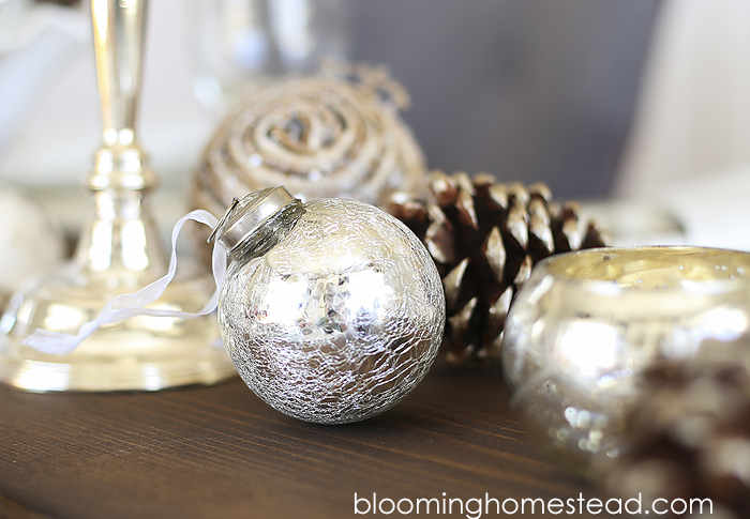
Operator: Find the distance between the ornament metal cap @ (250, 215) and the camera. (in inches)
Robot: It's about 13.8 in away.
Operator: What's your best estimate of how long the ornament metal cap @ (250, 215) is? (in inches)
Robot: I'd put the ornament metal cap @ (250, 215) at 1.2 in.
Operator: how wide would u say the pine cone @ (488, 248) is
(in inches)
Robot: roughly 2.8 in
